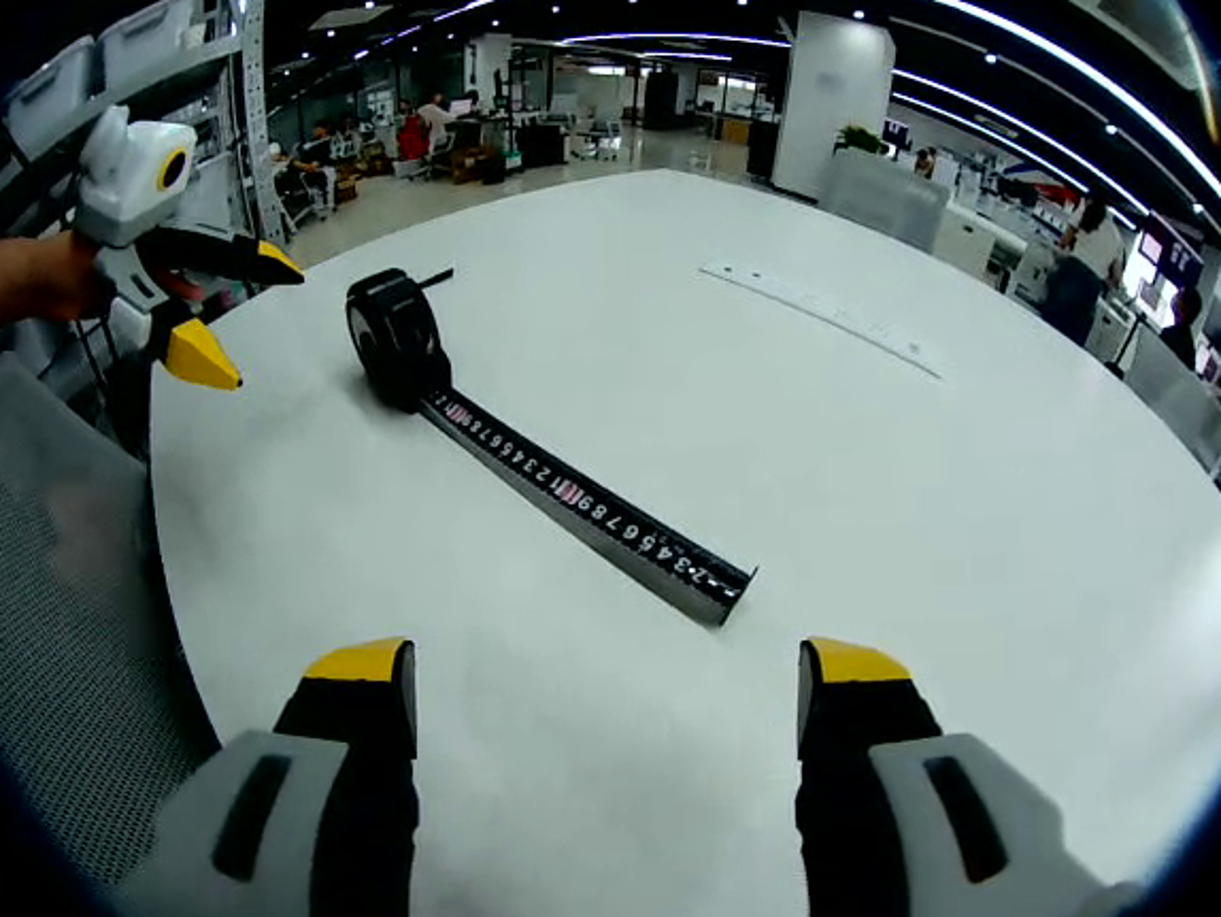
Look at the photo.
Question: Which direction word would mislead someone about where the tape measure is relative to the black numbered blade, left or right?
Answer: right

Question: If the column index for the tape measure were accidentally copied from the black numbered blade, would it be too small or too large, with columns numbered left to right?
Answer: too large

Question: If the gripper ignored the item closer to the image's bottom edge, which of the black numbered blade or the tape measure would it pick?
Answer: the tape measure

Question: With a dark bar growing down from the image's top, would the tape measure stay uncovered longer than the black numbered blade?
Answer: no

